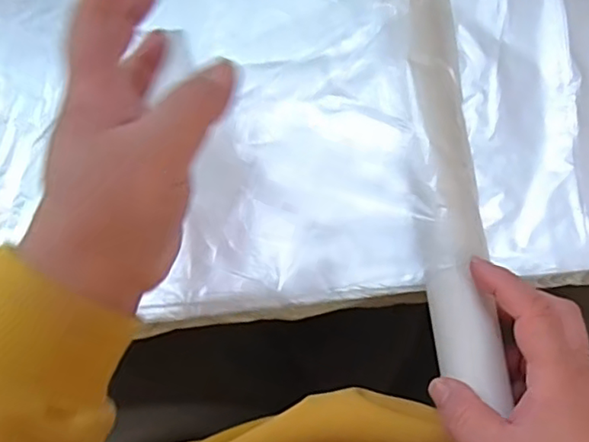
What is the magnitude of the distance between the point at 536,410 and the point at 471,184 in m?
0.142

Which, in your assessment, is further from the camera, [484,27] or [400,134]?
[484,27]

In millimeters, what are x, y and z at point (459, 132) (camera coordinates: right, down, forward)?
(103, -54, 364)

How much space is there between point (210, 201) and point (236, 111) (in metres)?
0.061

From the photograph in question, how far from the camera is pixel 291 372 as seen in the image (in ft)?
1.845

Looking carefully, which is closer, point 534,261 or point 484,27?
point 534,261

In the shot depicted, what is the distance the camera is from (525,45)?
404 mm

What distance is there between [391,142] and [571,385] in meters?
0.180

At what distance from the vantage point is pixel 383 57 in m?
0.388

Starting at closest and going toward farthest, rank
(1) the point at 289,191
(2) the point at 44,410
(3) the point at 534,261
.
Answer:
(2) the point at 44,410 < (3) the point at 534,261 < (1) the point at 289,191

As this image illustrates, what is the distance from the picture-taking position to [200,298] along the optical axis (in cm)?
39.1

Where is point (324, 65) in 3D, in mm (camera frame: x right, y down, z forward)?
(24, -98, 410)

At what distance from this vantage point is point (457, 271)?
1.087ft

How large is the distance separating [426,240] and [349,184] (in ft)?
0.202

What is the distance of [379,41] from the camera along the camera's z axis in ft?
1.294

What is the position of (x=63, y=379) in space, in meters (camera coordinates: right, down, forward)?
(-0.094, 0.068, 0.269)

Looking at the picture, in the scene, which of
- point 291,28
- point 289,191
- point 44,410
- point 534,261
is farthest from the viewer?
point 291,28

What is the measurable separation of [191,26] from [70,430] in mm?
286

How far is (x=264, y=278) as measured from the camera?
38.7 cm

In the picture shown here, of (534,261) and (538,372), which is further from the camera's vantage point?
(534,261)

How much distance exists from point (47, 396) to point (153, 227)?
3.23 inches

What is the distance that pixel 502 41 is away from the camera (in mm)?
408

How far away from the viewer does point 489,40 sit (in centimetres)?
41.0
